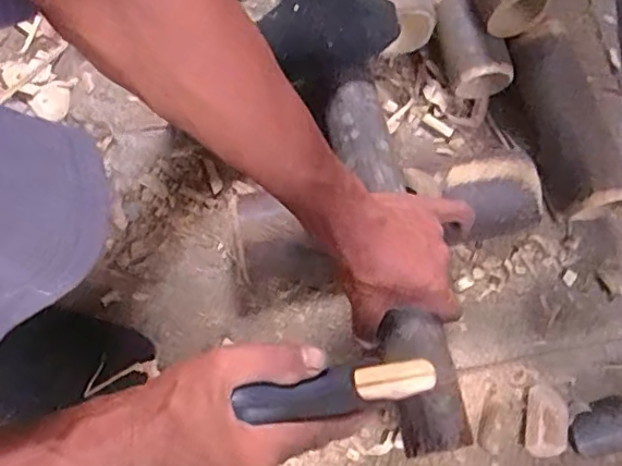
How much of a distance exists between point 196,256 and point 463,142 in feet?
0.945

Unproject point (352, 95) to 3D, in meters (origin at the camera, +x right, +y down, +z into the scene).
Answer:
(0.038, -0.126, 0.560)

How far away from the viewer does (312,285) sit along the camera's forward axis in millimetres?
605

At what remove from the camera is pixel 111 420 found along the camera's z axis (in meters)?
0.370

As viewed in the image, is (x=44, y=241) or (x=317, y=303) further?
(x=317, y=303)

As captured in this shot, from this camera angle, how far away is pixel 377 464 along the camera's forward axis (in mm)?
560

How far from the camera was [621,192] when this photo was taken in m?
0.543

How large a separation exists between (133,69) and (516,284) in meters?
0.412

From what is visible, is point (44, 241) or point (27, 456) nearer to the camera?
point (44, 241)

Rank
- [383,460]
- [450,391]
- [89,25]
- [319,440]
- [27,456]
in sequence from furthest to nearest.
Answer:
[383,460]
[450,391]
[319,440]
[27,456]
[89,25]

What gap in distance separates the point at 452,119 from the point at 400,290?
23.3 centimetres

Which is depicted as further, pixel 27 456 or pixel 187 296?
pixel 187 296

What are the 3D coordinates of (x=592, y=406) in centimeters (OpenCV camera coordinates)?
(24.8, 15.0, 56.9)

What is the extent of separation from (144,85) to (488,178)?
1.097 ft

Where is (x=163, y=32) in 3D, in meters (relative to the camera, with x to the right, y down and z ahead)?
(-0.079, -0.110, 0.335)

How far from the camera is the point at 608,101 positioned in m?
0.656

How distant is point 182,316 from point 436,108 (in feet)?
1.060

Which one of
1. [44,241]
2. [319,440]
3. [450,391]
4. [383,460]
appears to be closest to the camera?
[44,241]

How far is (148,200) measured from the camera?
2.061ft

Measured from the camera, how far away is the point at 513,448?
563 mm

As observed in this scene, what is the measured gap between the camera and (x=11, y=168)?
0.685 ft

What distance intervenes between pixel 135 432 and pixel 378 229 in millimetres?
208

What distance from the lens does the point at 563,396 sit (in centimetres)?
57.2
